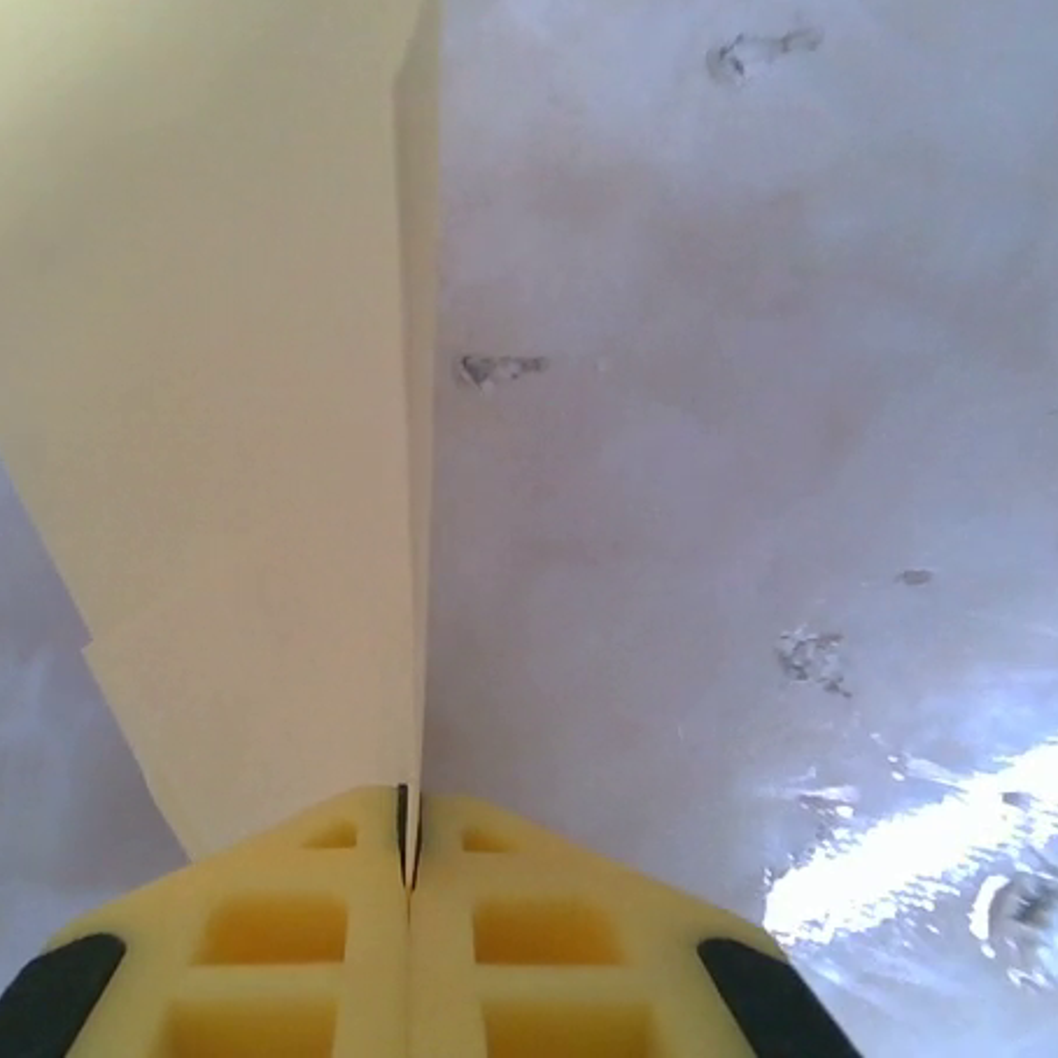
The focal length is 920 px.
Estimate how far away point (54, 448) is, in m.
0.132
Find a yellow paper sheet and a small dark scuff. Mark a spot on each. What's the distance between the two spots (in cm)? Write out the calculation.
Yellow paper sheet: pixel (143, 159), depth ≈ 13.0 cm
Small dark scuff: pixel (737, 57), depth ≈ 11.9 cm
Gap in the image plane ≈ 8.1 cm
Depth gap = 13.0 - 11.9 = 1.1 cm
Total distance = √(gap in the image plane² + depth gap²) = √(8.1² + 1.1²) = 8.2 cm
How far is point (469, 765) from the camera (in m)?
0.121
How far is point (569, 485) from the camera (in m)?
0.120
